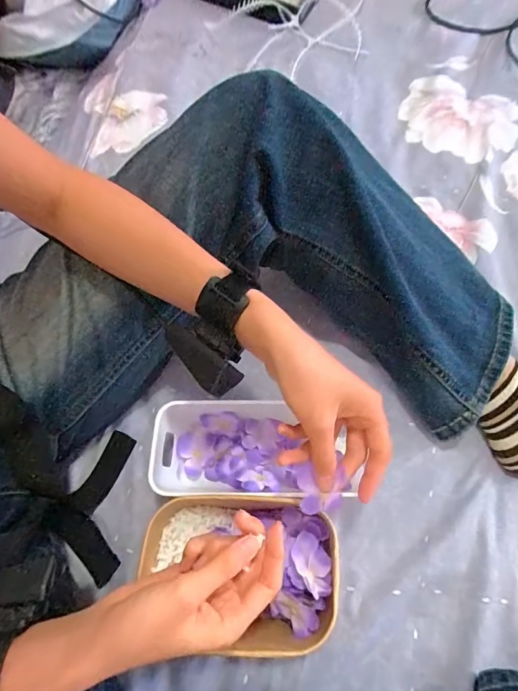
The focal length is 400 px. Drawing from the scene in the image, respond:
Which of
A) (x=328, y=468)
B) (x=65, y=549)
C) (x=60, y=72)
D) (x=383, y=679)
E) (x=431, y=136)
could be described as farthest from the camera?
(x=60, y=72)

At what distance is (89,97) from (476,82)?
593 millimetres

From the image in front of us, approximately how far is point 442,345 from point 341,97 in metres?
0.443

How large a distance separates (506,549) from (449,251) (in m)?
0.322

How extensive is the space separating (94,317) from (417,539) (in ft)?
1.252

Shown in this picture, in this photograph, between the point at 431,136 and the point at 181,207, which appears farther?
the point at 431,136

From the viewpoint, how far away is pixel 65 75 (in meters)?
0.747

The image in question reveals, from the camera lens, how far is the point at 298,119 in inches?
13.39

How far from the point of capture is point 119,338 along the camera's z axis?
1.290ft

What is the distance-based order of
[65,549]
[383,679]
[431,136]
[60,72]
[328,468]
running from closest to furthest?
[328,468]
[383,679]
[65,549]
[431,136]
[60,72]

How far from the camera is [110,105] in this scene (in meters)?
0.639

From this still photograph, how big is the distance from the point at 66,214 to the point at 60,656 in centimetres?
29.7

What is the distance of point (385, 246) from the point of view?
0.362 m

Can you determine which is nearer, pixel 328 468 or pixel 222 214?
pixel 328 468

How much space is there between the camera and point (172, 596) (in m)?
0.251

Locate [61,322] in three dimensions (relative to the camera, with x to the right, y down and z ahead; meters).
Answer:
(-0.175, -0.019, 0.382)

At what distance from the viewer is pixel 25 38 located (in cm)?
64.4

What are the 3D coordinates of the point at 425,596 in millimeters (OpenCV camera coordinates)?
(164, 246, 362)

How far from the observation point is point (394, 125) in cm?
56.4

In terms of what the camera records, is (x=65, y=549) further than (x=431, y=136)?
No

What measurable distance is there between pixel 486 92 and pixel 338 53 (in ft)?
0.772

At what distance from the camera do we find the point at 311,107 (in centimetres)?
34.5

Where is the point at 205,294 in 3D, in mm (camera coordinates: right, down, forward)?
(-38, -37, 308)
